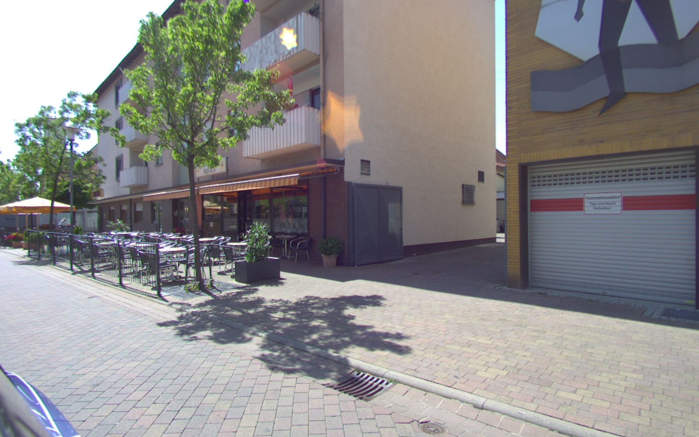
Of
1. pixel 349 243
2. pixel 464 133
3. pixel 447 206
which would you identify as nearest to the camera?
pixel 349 243

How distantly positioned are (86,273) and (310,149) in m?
7.41

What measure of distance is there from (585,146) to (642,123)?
2.80 ft

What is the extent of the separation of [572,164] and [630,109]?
1.25 metres

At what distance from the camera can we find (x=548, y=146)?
725cm

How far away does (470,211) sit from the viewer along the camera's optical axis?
54.7 feet

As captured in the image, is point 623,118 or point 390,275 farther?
point 390,275

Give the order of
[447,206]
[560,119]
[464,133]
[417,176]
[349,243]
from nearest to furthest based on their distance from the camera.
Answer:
[560,119]
[349,243]
[417,176]
[447,206]
[464,133]

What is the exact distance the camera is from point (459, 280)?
8.75m

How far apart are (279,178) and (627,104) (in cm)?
876

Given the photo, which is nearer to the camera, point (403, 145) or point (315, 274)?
point (315, 274)

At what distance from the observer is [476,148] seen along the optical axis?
17131 millimetres

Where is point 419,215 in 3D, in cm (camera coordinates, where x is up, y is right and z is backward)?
(11, 257, -1403)

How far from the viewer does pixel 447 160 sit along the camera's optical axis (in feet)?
50.5

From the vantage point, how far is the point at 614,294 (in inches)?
268

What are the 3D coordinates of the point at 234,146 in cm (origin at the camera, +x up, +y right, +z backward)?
(161, -263, -869)

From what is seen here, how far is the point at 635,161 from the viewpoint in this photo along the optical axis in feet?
21.6

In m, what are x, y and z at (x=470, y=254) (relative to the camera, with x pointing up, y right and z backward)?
(-1.29, 4.39, -13.96)

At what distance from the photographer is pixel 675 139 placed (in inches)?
235

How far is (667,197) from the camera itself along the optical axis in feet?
20.6

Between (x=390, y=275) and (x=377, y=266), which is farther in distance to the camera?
(x=377, y=266)

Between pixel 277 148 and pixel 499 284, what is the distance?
7998 mm

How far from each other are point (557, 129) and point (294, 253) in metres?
8.78
